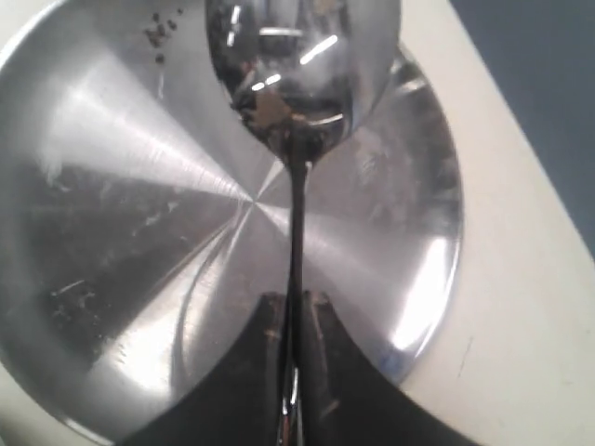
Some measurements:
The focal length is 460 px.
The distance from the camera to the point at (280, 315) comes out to 10.1 centimeters.
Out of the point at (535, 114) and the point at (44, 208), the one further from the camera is the point at (535, 114).
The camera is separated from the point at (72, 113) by 21.6 centimeters.
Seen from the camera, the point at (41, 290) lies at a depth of 20.4 centimeters.
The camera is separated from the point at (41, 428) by 20.0 centimeters.
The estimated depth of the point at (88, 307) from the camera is 21.2 centimeters.
